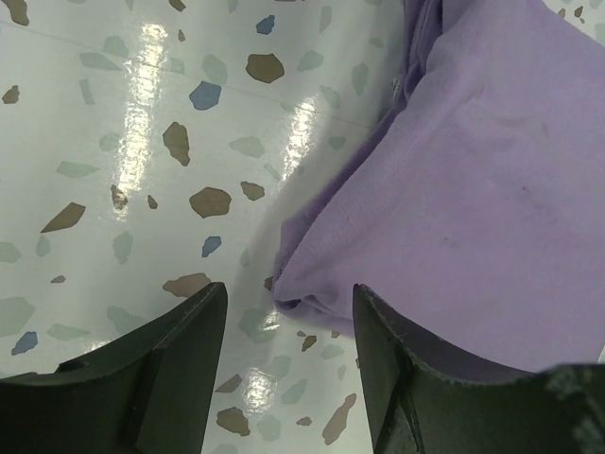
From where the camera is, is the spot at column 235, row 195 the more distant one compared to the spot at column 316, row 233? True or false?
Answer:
true
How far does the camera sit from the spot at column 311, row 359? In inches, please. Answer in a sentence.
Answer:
The spot at column 311, row 359 lies at roughly 7.8 inches from the camera.
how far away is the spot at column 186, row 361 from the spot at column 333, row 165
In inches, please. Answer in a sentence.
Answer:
A string stretched from the spot at column 333, row 165 to the spot at column 186, row 361 would measure 5.1 inches.
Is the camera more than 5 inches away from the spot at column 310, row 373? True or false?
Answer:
true
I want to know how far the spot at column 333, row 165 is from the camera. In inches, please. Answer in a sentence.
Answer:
From the lens, the spot at column 333, row 165 is about 7.7 inches away.
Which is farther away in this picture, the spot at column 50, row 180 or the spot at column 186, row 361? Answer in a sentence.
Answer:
Of the spot at column 50, row 180 and the spot at column 186, row 361, the more remote from the camera is the spot at column 50, row 180.
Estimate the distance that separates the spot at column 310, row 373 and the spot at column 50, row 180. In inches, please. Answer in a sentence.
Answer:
Going straight from the spot at column 310, row 373 to the spot at column 50, row 180 covers 6.0 inches.
